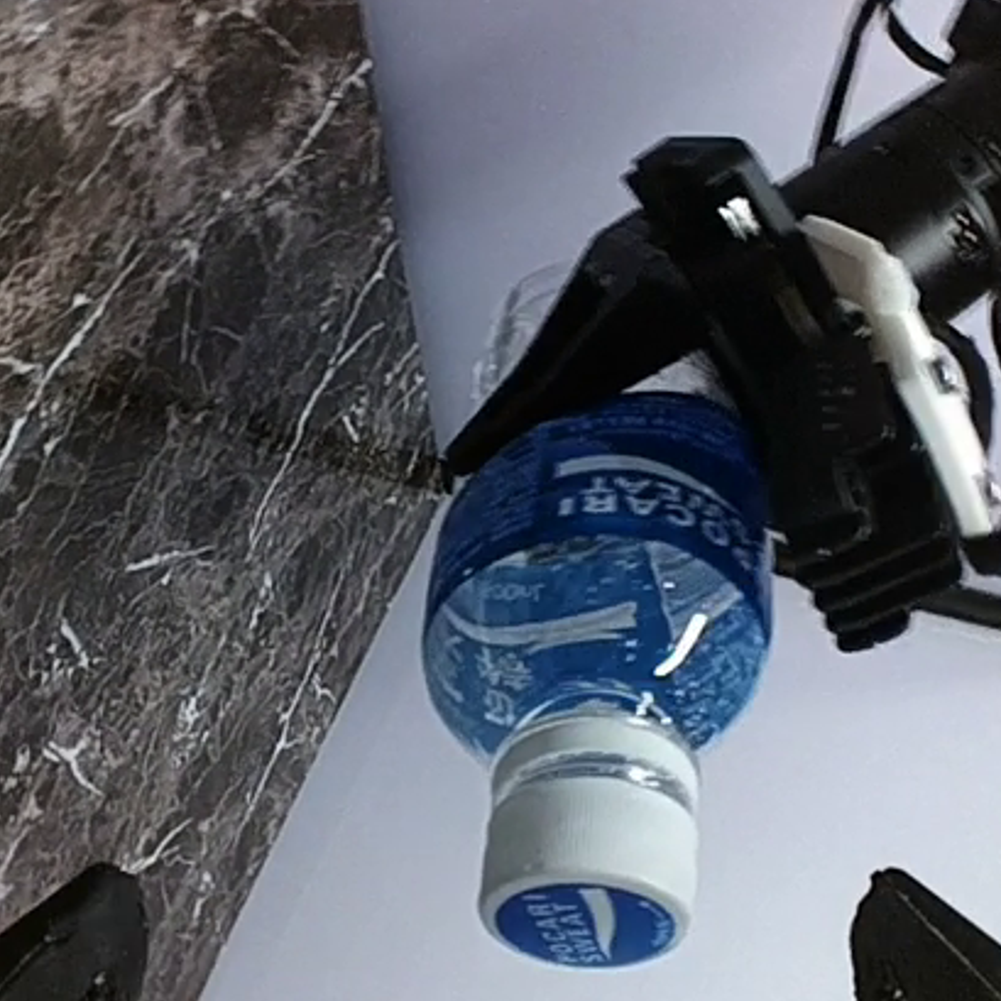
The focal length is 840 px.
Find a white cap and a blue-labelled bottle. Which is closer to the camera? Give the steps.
White cap: pixel (593, 830), depth ≈ 10.0 cm
Blue-labelled bottle: pixel (598, 605), depth ≈ 12.5 cm
Depths: 10.0 < 12.5
Closer to the camera: white cap
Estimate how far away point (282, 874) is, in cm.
72.7
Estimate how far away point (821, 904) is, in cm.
68.1
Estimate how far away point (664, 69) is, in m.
0.525
